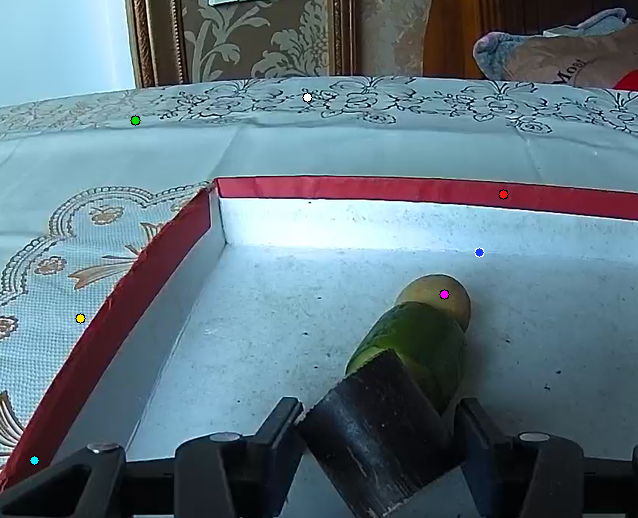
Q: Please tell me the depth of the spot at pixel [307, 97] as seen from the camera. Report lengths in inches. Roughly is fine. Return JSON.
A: {"answer_in": 19}
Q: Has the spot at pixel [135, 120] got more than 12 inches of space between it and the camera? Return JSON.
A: {"answer": true}
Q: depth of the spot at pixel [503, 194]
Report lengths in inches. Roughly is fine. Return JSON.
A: {"answer_in": 9}
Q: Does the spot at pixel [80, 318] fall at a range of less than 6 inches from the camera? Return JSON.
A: {"answer": false}
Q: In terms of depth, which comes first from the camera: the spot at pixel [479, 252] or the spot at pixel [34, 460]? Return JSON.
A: {"answer": "spot at pixel [34, 460]"}
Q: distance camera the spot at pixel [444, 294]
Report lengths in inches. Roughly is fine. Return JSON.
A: {"answer_in": 8}
